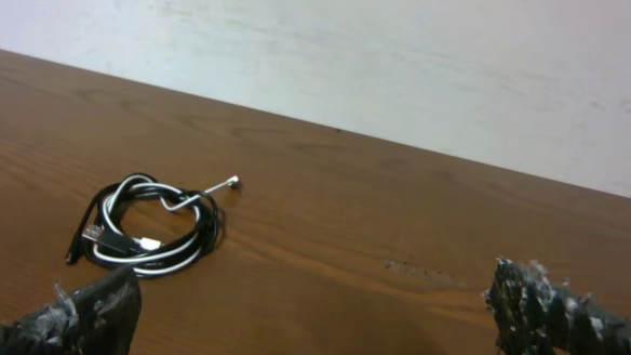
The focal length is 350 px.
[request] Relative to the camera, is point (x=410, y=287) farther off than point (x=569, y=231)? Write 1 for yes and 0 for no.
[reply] 0
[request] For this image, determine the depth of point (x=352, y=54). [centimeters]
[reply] 55.7 centimeters
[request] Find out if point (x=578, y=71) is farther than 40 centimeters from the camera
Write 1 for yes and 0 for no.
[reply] 1
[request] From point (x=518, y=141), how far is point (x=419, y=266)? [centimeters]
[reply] 33.4 centimeters
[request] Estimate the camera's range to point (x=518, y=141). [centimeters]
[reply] 56.0 centimeters
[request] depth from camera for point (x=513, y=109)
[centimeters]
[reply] 54.0 centimeters
